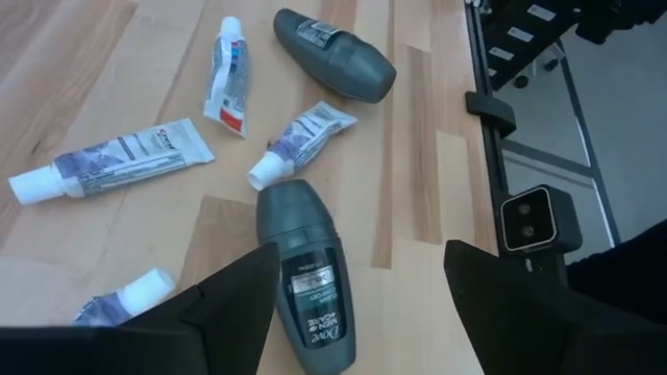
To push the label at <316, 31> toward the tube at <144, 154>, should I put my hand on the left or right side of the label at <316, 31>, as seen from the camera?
right
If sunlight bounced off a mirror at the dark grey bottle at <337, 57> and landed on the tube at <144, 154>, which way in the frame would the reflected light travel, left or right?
left
